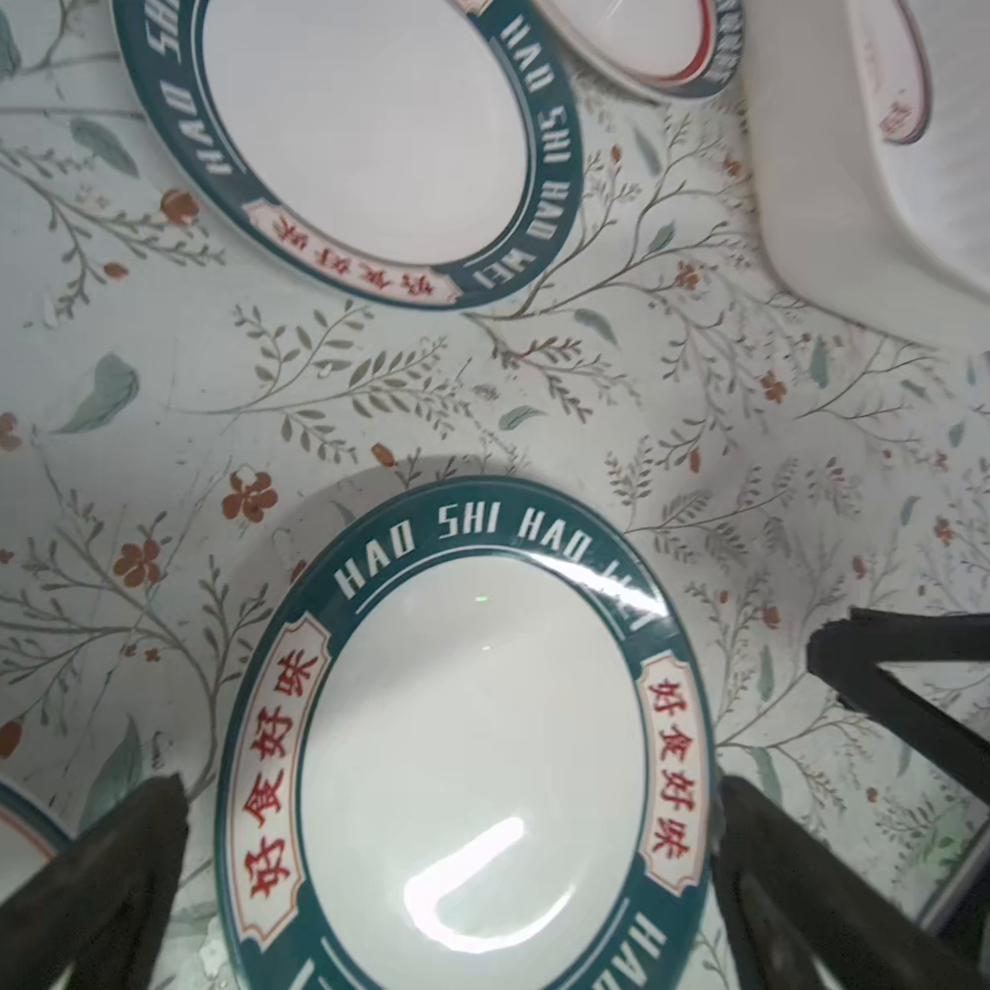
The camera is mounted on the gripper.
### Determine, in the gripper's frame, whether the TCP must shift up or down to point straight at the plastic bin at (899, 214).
up

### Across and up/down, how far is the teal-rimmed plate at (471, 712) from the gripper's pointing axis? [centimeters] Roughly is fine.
right by 1 centimeter, down by 7 centimeters

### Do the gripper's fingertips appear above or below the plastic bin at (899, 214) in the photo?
below

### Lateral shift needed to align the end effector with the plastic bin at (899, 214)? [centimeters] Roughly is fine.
right by 20 centimeters

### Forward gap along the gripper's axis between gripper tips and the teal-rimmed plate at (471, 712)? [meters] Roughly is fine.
approximately 0.08 meters

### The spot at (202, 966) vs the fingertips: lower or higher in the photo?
lower

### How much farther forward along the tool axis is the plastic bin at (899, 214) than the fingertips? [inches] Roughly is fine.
approximately 8 inches

